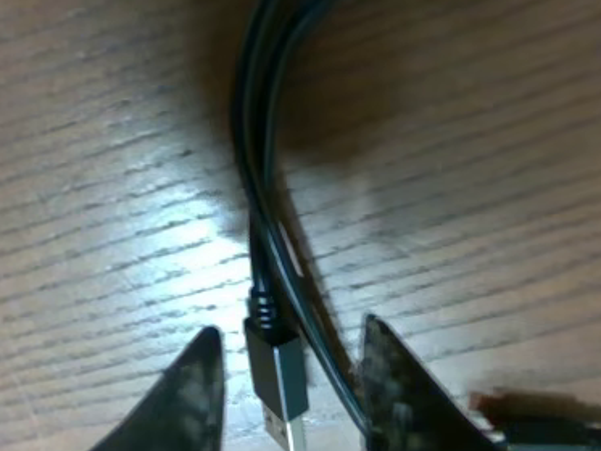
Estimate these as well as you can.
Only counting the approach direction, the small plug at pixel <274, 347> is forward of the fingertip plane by 15 millimeters.
